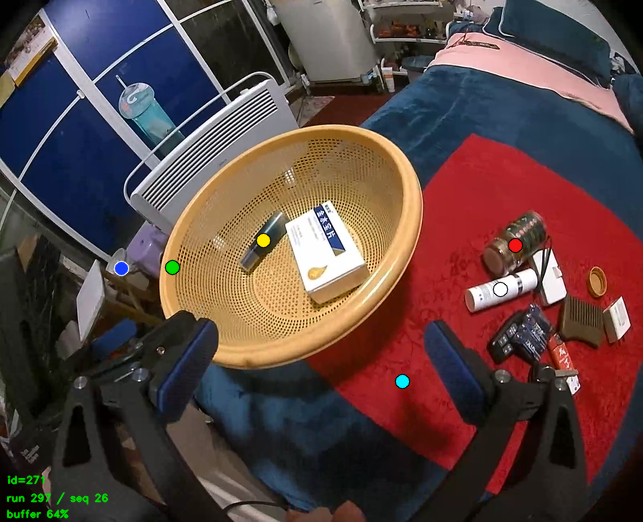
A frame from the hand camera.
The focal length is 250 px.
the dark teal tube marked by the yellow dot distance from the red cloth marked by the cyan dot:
9.1 inches.
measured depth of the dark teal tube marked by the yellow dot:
12.3 inches.
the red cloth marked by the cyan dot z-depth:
7.8 inches.
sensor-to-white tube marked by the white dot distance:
7.7 inches.
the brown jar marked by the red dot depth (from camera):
7.6 inches.
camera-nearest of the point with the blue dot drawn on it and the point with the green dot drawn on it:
The point with the green dot drawn on it.
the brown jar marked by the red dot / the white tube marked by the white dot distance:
1.9 inches.
